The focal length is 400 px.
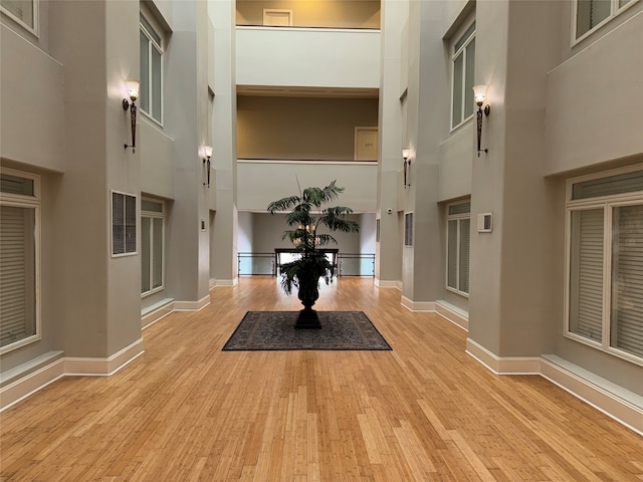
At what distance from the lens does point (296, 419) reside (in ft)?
11.3

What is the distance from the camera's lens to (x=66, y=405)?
368cm

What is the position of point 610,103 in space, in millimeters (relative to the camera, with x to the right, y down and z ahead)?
(2598, -1234, 3566)

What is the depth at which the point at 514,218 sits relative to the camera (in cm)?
454

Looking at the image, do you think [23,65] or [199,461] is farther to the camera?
[23,65]

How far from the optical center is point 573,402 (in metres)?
3.83

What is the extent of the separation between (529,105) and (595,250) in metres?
1.76

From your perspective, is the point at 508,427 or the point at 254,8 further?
the point at 254,8

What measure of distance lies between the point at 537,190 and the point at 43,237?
550cm

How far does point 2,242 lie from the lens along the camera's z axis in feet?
12.4

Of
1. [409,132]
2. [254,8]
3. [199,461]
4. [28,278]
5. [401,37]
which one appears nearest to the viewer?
[199,461]

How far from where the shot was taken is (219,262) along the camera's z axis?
458 inches

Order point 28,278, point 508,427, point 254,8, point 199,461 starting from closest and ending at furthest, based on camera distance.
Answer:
point 199,461 → point 508,427 → point 28,278 → point 254,8

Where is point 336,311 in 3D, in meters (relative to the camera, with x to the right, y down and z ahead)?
(0.30, 1.47, 8.25)

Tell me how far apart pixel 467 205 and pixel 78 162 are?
6.08 meters

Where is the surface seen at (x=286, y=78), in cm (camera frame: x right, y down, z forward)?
(-112, -522, 1277)

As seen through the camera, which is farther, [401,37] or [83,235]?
[401,37]

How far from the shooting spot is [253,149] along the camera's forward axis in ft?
48.6

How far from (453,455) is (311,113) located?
13.6m

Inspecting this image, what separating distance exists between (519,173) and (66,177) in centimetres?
507

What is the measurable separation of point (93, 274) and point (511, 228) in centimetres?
473

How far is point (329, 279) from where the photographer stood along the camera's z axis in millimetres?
7109

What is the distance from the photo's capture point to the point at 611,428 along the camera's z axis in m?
3.31
